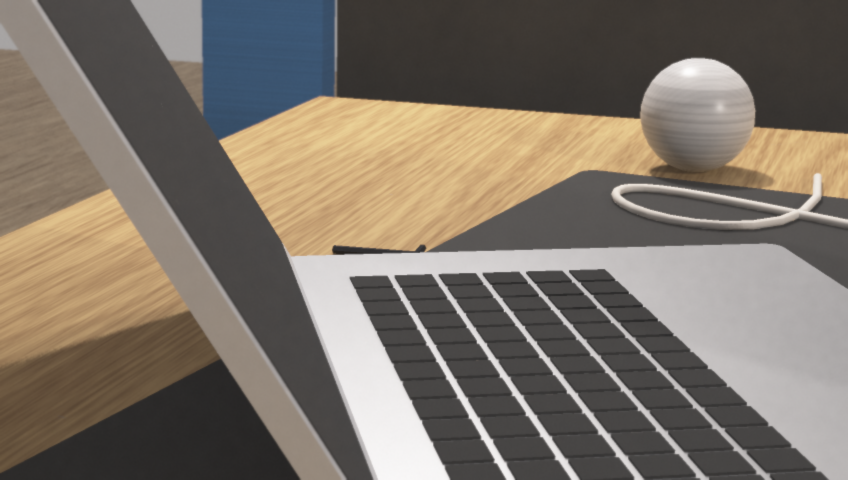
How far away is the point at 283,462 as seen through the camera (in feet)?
1.724

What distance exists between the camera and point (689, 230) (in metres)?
0.835

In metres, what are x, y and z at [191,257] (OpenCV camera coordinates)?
(-0.052, 0.004, 0.365)

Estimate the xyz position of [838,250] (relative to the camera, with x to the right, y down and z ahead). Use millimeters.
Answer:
(202, 5, 802)

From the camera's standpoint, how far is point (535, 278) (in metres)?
0.694

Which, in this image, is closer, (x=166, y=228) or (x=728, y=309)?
(x=166, y=228)

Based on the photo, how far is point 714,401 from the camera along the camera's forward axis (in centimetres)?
55.1

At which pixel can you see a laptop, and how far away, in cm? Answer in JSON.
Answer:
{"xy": [456, 323], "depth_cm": 63.0}

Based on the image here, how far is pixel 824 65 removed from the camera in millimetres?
1168

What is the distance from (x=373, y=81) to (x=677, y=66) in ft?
1.192

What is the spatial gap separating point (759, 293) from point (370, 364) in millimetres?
187

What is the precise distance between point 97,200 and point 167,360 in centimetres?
27.1

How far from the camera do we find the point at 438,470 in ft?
1.609

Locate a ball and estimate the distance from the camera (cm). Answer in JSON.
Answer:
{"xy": [697, 115], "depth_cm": 93.7}

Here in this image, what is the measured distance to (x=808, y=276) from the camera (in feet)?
2.328

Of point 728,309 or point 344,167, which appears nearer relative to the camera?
point 728,309

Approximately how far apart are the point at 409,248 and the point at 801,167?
31.6cm

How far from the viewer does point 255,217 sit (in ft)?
2.084

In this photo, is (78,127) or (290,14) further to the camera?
(290,14)
